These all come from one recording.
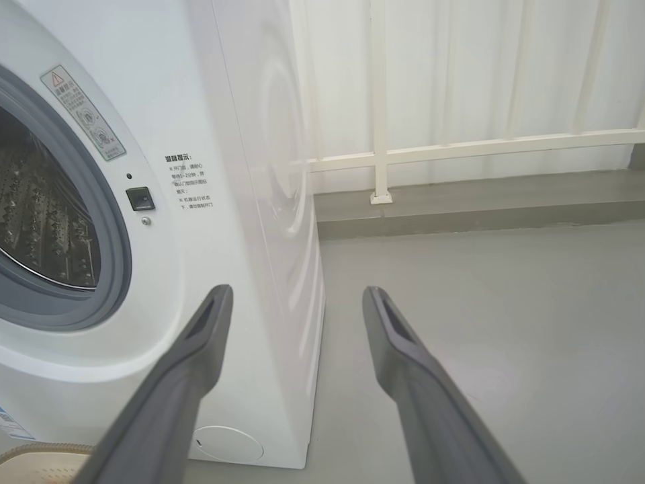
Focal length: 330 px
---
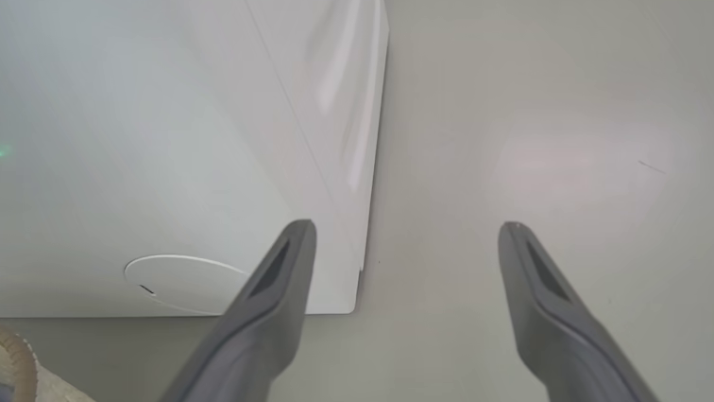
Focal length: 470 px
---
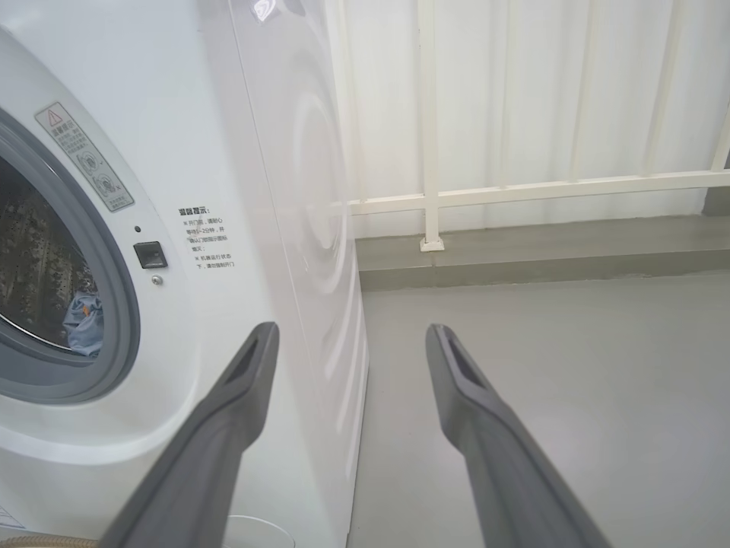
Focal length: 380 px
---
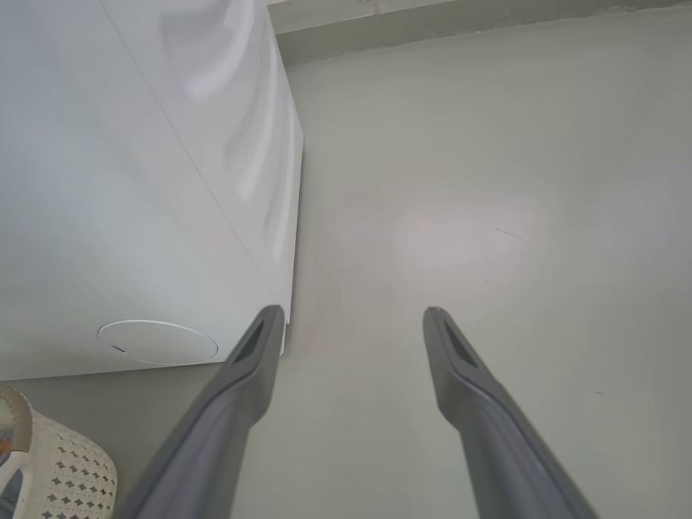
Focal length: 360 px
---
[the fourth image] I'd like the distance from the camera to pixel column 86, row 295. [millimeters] Roughly 274 millimeters from the viewpoint.
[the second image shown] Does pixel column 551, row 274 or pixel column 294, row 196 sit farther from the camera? I'd go with pixel column 294, row 196.
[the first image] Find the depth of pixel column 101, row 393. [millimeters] I'd say 421 millimeters.
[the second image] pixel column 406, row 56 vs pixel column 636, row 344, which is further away Pixel column 406, row 56 is the more distant one.
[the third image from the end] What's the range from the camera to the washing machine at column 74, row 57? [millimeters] 199 millimeters from the camera.
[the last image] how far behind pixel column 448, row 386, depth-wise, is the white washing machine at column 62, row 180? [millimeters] The white washing machine at column 62, row 180 is 111 millimeters farther back.
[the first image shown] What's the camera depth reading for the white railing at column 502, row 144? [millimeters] About 1140 millimeters.
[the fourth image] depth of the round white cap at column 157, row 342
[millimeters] It's roughly 339 millimeters from the lens.
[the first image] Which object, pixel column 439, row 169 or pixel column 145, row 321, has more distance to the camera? Pixel column 439, row 169.
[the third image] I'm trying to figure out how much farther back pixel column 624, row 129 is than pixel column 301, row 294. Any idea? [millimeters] My estimate is 735 millimeters.
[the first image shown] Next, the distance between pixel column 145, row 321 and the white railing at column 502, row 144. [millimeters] approx 1173 millimeters
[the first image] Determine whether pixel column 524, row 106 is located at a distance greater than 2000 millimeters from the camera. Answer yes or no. no
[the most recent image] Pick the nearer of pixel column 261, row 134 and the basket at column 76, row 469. The basket at column 76, row 469, it seems.
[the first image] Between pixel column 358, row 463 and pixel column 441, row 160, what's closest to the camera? That would be pixel column 358, row 463.
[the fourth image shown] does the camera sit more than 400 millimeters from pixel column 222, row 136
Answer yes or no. no
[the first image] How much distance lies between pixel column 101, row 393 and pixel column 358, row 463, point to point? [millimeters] roughly 405 millimeters
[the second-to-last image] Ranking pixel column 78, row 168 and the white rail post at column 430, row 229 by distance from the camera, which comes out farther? Probably the white rail post at column 430, row 229.
